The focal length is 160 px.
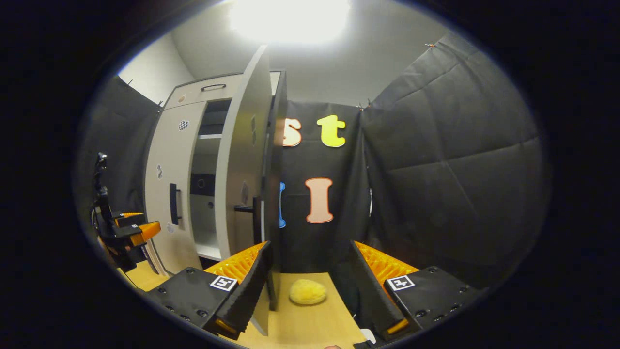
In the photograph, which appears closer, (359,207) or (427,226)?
(427,226)

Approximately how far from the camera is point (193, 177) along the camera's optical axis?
0.588 meters

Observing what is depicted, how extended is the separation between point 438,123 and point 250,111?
22.65 inches

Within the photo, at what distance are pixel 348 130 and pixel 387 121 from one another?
1.036 feet

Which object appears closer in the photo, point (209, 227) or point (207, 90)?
point (207, 90)

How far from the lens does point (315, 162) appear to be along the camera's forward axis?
88.6 cm

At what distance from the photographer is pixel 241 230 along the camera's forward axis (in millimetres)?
197

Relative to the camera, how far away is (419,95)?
0.452 metres

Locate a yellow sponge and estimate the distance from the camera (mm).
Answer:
(307, 292), 453 mm

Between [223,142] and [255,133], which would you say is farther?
[255,133]

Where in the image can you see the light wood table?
(310, 322)

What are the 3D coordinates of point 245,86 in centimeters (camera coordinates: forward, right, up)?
(16.6, -8.9, 14.3)

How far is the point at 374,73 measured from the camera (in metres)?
1.038

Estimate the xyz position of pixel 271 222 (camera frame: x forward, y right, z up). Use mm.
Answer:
(415, -111, -140)

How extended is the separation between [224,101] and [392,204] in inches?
33.05

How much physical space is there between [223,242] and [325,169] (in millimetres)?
781

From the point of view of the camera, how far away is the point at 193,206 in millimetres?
572

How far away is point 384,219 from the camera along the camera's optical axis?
2.261ft

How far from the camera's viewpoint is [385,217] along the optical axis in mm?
681
